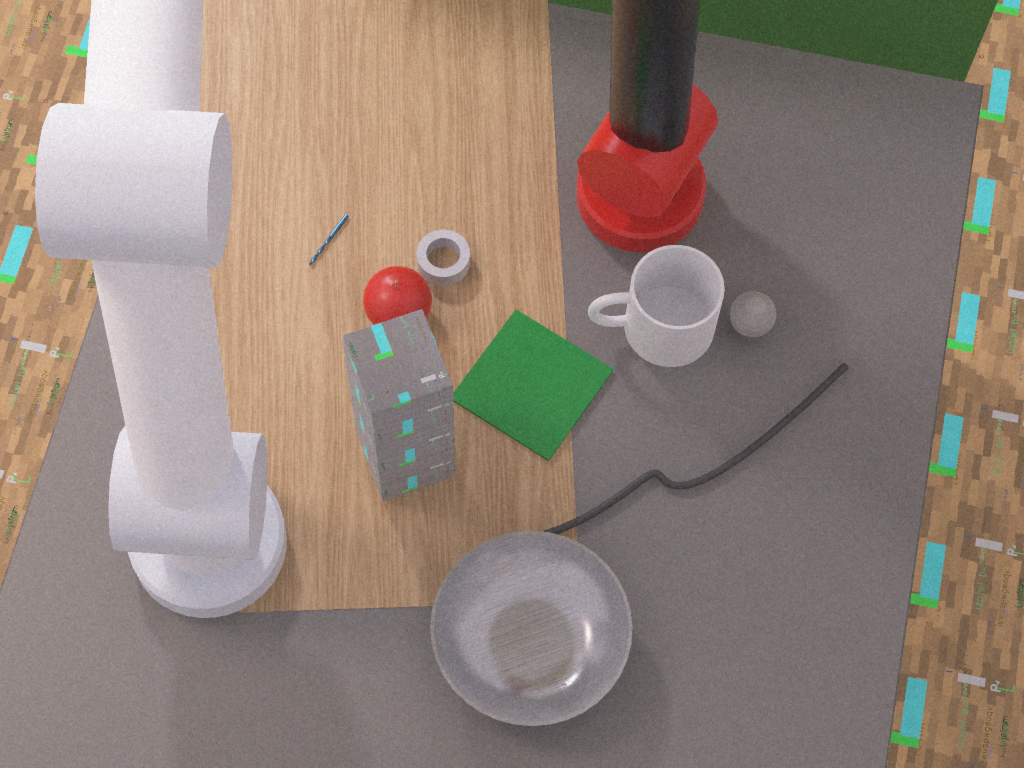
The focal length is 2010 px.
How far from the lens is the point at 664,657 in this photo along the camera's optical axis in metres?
1.748

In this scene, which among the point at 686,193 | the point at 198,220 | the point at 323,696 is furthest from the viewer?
the point at 686,193

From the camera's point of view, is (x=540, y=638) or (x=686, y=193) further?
(x=686, y=193)

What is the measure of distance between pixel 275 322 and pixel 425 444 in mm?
239

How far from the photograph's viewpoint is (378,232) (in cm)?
190.8

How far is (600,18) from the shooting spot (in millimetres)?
2009

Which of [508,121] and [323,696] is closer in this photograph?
[323,696]

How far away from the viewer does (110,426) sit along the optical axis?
182.6 cm

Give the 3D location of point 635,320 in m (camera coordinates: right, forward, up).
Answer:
(0.112, 1.815, 0.057)

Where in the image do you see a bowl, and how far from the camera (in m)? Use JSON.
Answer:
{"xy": [531, 628], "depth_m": 1.752}

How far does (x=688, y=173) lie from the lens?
1.900 meters

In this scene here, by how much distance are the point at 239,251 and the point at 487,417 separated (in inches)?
11.42

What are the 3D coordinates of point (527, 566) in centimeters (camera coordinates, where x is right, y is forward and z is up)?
(1.4, 176.3, -16.0)

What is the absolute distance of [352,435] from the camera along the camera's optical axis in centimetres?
182.5

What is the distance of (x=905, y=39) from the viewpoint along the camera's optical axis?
7.169 feet

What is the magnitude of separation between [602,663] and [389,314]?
36.9cm

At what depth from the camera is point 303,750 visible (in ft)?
5.612

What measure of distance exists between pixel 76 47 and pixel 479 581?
153.7 cm
